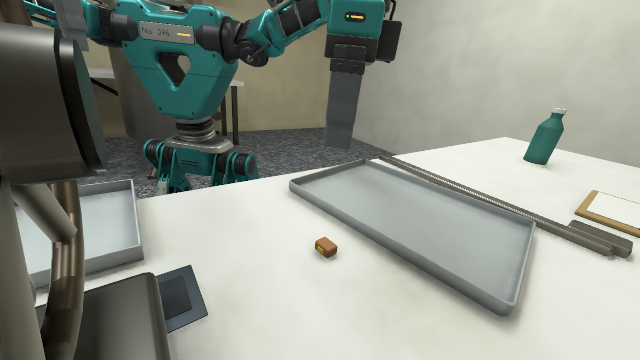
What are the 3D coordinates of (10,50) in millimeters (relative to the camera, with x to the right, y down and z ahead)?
(-112, -47, 89)

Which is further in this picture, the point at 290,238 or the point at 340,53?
the point at 290,238

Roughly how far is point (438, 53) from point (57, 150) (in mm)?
3880

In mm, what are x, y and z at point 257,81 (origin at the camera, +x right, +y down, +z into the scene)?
(-1041, -1640, 4066)

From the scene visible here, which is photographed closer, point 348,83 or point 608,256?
point 348,83

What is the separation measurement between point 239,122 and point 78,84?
4.351 meters

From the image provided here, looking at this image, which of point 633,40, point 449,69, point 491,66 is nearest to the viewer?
point 633,40

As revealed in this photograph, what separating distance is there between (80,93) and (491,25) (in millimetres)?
3686

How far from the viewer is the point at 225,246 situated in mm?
360

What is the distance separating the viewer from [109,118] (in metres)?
3.135

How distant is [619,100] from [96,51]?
5275mm

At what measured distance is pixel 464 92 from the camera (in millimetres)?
3029

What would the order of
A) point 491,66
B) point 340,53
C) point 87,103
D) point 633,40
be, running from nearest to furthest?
point 87,103
point 340,53
point 633,40
point 491,66

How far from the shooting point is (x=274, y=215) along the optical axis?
449 millimetres

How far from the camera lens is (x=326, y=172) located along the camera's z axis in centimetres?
62.4

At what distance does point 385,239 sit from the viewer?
389 mm

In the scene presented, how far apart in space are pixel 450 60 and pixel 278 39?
327.2 cm

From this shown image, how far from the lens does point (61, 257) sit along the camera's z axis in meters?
0.177

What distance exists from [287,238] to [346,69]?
270 millimetres

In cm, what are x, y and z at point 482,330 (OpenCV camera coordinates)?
(18.7, 17.3, 28.1)

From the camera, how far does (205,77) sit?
2.235ft

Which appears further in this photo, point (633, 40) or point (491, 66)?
point (491, 66)

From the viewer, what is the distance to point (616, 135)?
2.132 metres
